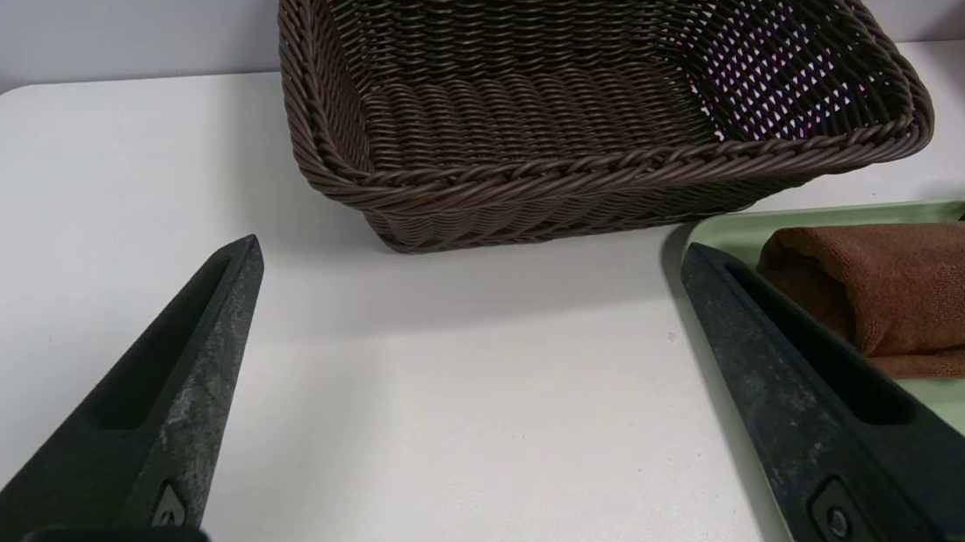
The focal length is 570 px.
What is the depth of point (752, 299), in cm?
9.9
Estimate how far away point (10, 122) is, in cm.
37.1
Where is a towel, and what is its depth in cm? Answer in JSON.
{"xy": [893, 298], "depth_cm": 25.1}
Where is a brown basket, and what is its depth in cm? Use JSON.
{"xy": [568, 176], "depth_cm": 22.9}
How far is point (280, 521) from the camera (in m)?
0.249
